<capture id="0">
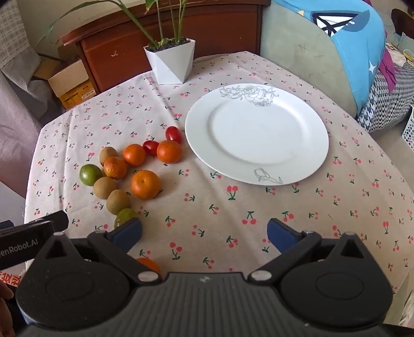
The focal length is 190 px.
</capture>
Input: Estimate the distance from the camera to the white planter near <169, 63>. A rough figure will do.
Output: about 316 mm
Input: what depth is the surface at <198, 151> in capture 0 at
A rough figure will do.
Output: about 230 mm
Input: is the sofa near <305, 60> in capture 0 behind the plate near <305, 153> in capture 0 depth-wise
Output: yes
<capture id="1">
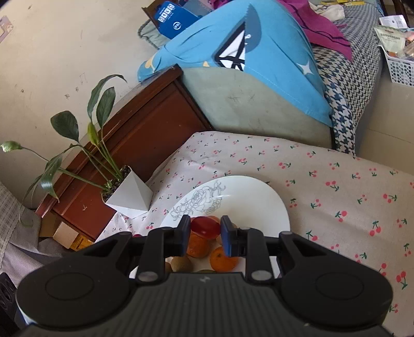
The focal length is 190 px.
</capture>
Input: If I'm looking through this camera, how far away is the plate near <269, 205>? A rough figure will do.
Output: about 220 mm
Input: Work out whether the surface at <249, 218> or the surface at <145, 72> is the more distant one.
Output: the surface at <145, 72>
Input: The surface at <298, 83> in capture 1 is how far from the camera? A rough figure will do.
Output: about 227 mm
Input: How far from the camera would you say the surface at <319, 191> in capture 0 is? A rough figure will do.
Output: about 203 mm
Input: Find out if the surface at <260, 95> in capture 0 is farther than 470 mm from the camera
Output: no
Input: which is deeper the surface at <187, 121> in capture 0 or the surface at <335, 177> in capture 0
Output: the surface at <187, 121> in capture 0
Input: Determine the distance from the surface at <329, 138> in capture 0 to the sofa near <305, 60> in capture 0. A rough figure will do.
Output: about 235 mm
